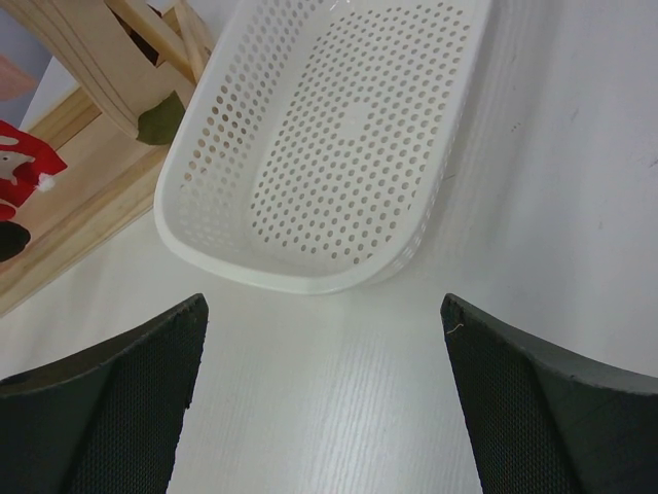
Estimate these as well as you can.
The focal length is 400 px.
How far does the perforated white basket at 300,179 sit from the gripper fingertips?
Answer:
Approximately 25.5 cm.
